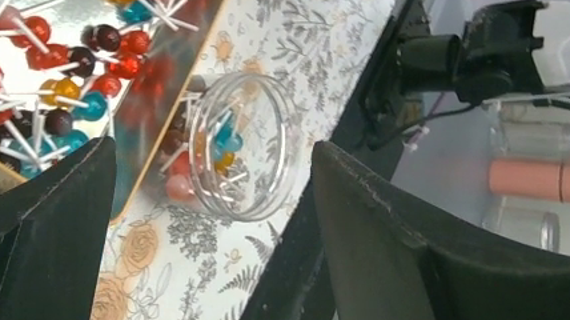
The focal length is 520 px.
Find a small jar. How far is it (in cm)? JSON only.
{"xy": [229, 147], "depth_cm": 32.7}
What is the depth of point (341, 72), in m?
0.491
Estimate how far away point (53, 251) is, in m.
0.096
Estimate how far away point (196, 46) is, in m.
0.277
